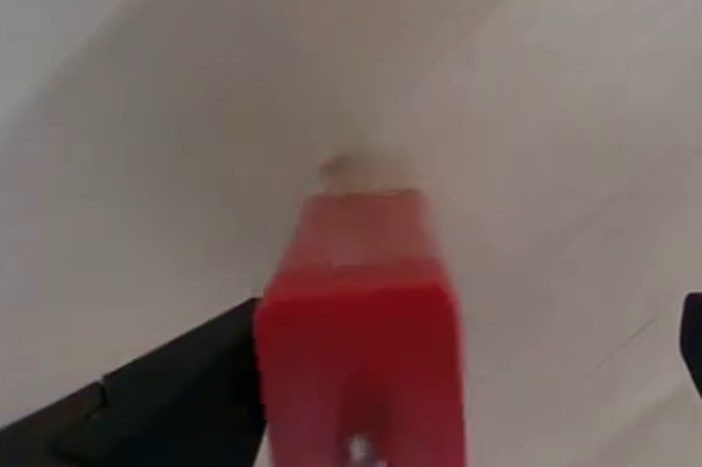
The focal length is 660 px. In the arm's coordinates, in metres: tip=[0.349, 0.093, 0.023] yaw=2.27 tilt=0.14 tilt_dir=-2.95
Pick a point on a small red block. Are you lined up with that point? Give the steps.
Small red block: at (360, 382)
Going straight down, the gripper lands at: (464, 255)
Offset right in the image ≈ -0.021 m
Offset up in the image ≈ 0.003 m
Image right, in the arm's axes = (cos(yaw), sin(yaw)) = (cos(2.27), sin(2.27)) = (-0.644, 0.765)
Image up, in the arm's axes = (-sin(yaw), cos(yaw)) = (-0.765, -0.644)
Move = offset right × image right + offset up × image up = -0.021 × (-0.644, 0.765) + 0.003 × (-0.765, -0.644) = (0.011, -0.018) m
Goal = tip + move = (0.349, 0.093) + (0.011, -0.018) = (0.360, 0.075) m
Distance to move = √(0.011² + (-0.018)²) = 0.021 m
Lined up (within 0.02 m)? 0.021 ≥ 0.02, so no
